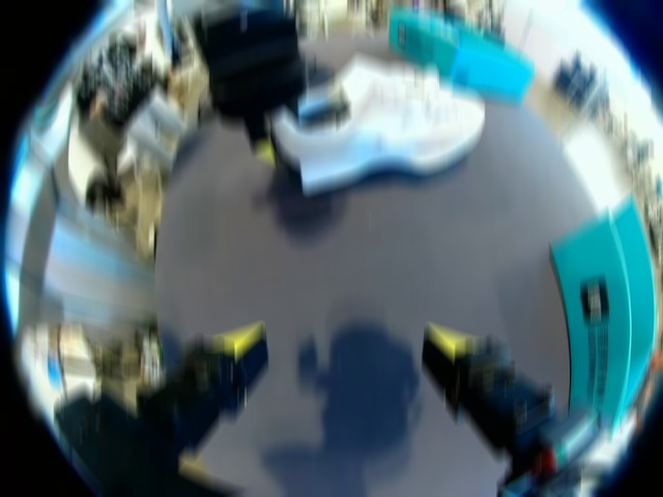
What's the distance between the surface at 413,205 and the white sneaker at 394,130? ~10.2 centimeters.
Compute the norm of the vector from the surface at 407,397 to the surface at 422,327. ~8.7 centimeters.
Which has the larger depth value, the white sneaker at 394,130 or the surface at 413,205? The surface at 413,205.
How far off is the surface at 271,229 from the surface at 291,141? ~11.8 centimeters.
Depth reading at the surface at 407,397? ~20.4 centimeters.
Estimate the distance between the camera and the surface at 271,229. ~27.4 centimeters.
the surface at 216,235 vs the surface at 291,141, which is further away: The surface at 216,235.
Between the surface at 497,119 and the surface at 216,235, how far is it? ~59.8 centimeters.
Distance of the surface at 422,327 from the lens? ~22.8 centimeters.
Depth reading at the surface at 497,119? ~33.0 centimeters.
